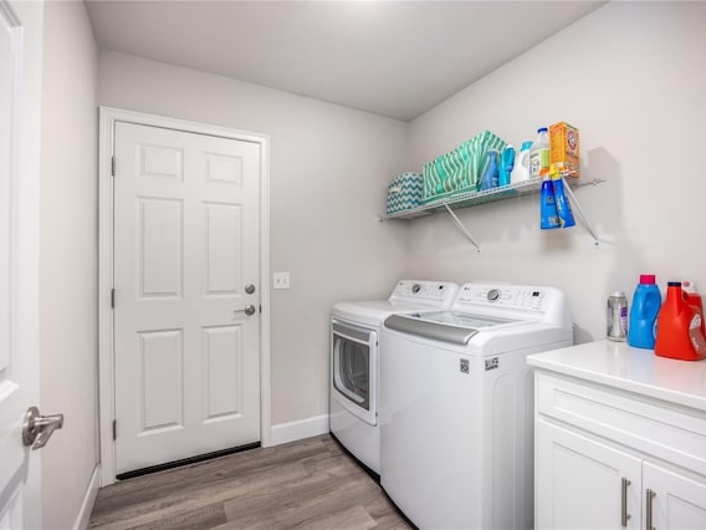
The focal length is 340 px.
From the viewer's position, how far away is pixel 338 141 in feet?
8.73

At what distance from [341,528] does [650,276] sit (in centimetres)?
172

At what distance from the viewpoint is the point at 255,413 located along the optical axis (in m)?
2.34

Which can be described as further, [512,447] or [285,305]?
[285,305]

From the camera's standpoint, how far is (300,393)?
2.48m

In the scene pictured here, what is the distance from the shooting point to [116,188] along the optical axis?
2.02 m

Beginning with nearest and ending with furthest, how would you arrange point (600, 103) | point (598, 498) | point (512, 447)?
point (598, 498)
point (512, 447)
point (600, 103)

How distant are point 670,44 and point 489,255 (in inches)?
49.2

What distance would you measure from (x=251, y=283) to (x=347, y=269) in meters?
0.73

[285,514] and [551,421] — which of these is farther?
[285,514]

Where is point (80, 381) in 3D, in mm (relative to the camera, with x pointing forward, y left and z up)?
(1605, 1239, -529)

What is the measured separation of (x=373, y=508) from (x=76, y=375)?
152 centimetres

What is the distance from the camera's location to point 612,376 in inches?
39.4

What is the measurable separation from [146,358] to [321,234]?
1361 mm

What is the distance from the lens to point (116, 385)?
6.62ft

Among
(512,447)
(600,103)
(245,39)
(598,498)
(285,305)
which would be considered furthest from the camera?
(285,305)

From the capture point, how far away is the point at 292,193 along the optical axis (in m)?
2.48

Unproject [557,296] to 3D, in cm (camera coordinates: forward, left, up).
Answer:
(162, -98, -15)

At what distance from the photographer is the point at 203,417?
7.24 feet

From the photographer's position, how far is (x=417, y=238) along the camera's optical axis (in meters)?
2.85

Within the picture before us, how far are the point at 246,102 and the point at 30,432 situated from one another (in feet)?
7.31

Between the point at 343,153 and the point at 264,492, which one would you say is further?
the point at 343,153

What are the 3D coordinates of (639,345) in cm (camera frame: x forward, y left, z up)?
(133, -114, -32)
